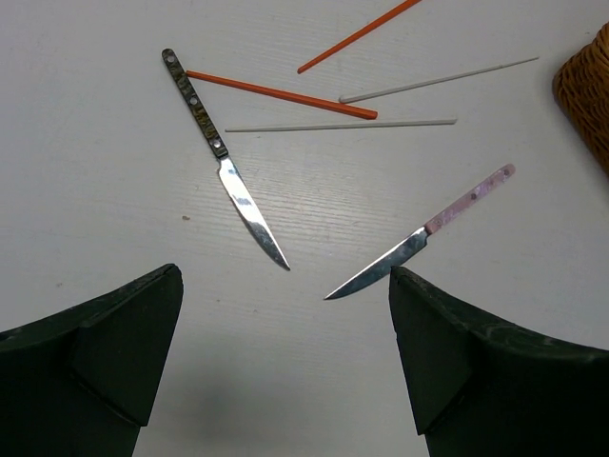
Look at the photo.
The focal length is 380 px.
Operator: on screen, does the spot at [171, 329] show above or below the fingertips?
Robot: Below.
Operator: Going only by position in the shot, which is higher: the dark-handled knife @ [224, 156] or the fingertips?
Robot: The dark-handled knife @ [224, 156].
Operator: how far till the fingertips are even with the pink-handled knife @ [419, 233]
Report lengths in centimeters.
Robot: About 14.7 centimeters.
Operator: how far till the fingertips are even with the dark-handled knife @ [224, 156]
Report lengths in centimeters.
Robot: About 19.2 centimeters.
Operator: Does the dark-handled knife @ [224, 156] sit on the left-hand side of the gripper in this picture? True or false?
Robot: True.
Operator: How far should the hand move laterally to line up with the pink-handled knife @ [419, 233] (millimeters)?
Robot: 122 millimeters to the right.
